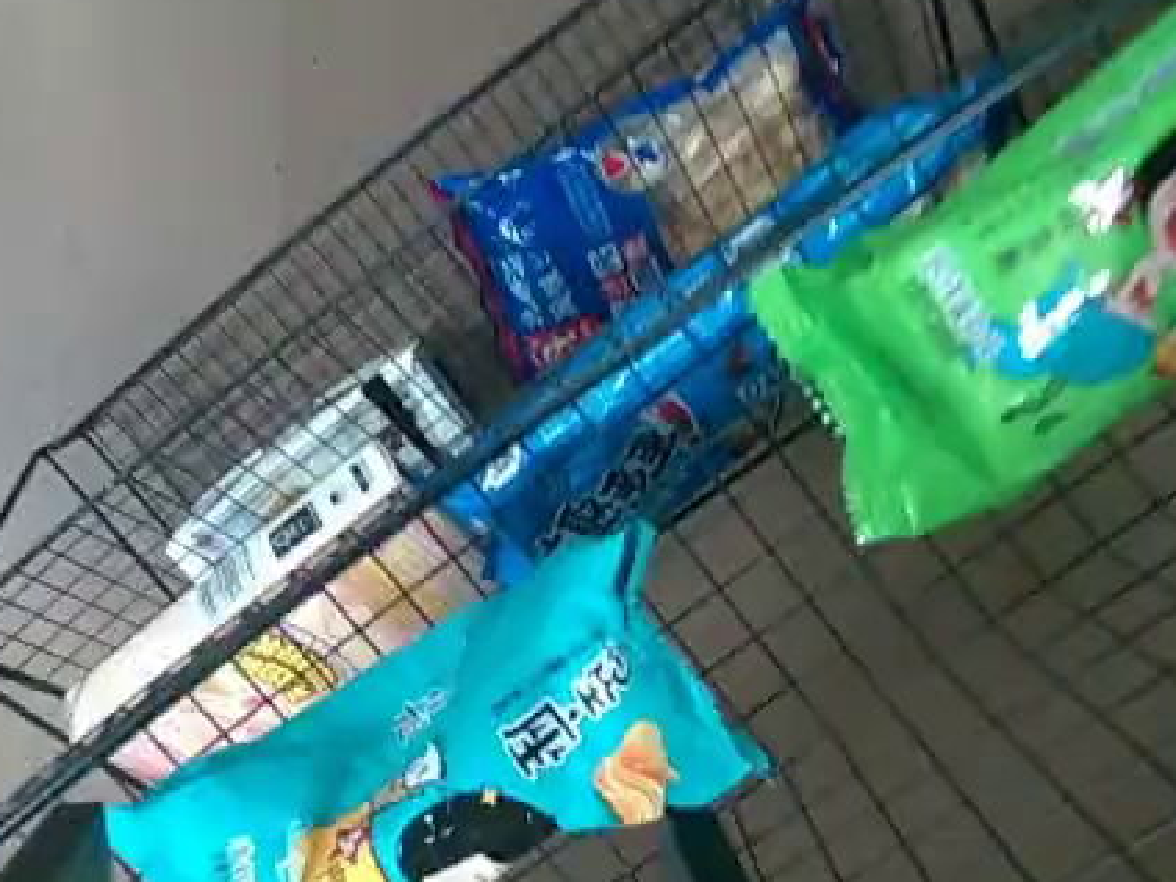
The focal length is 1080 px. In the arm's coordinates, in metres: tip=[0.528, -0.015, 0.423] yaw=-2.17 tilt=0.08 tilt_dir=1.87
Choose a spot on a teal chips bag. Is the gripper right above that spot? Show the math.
Teal chips bag: pixel (450, 794)
Going straight down, the gripper lands at: (416, 707)
Gap right in the picture ≈ 0.007 m
Gap up in the picture ≈ -0.007 m
Picture right, in the arm's axes = (cos(yaw), sin(yaw)) = (cos(-2.17), sin(-2.17)) = (-0.564, -0.826)
Picture up, in the arm's axes = (-sin(yaw), cos(yaw)) = (0.826, -0.564)
Move = gap right × picture right + gap up × picture up = 0.007 × (-0.564, -0.826) + (-0.007) × (0.826, -0.564) = (-0.010, -0.002) m
Goal = tip + move = (0.528, -0.015) + (-0.010, -0.002) = (0.518, -0.017) m
Length of the move = √((-0.010)² + (-0.002)²) = 0.010 m
Lined up (within 0.02 m)? 0.010 < 0.02, so yes
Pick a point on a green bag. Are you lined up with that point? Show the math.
Green bag: pixel (1074, 284)
Going straight down, the gripper lands at: (416, 707)
Gap right in the picture ≈ 0.102 m
Gap up in the picture ≈ 0.076 m
Picture right, in the arm's axes = (cos(yaw), sin(yaw)) = (cos(-2.17), sin(-2.17)) = (-0.564, -0.826)
Picture up, in the arm's axes = (-sin(yaw), cos(yaw)) = (0.826, -0.564)
Move = gap right × picture right + gap up × picture up = 0.102 × (-0.564, -0.826) + 0.076 × (0.826, -0.564) = (0.005, -0.127) m
Goal = tip + move = (0.528, -0.015) + (0.005, -0.127) = (0.533, -0.142) m
Length of the move = √(0.005² + (-0.127)²) = 0.127 m
Lined up (within 0.02 m)? 0.127 ≥ 0.02, so no
